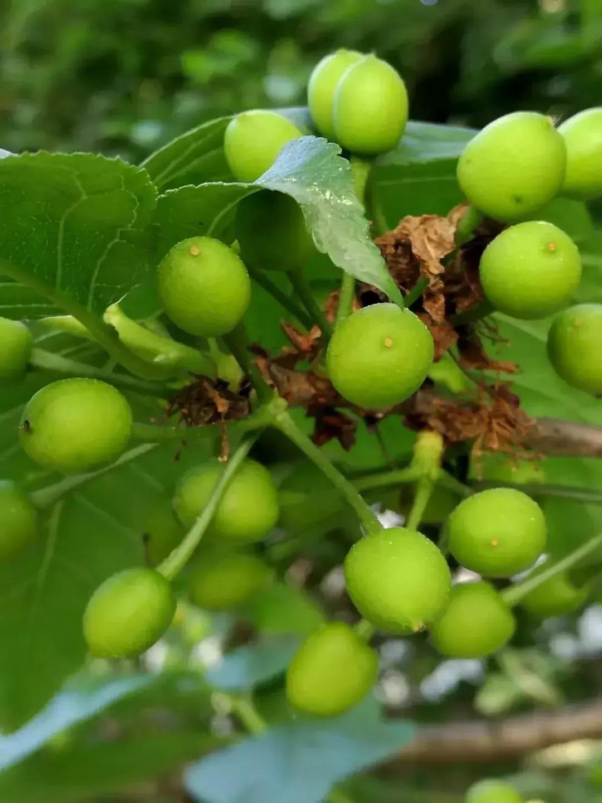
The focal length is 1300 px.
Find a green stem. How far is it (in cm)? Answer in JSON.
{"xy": [206, 514], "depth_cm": 13.2}
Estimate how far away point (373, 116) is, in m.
0.142
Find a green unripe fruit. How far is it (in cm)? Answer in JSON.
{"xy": [76, 425], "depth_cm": 12.4}
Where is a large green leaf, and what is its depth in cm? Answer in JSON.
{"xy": [311, 192], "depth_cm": 11.4}
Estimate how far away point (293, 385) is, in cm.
14.0
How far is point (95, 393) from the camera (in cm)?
12.6
